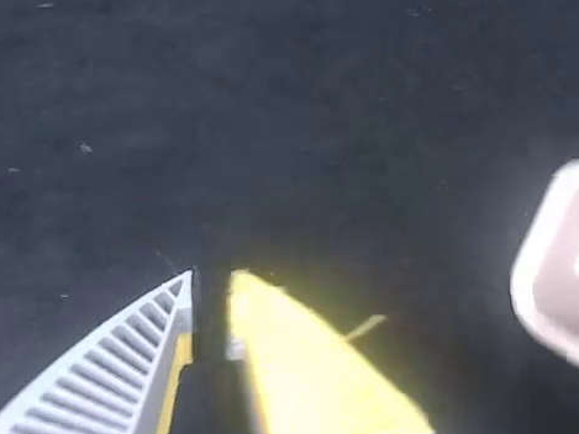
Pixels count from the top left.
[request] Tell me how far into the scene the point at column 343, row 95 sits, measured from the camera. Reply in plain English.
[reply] It's roughly 20.5 cm from the lens.
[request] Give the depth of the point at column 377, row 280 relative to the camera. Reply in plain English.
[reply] It's about 19.6 cm away.
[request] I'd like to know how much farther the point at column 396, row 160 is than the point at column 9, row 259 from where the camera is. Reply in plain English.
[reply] Roughly 3.9 cm.
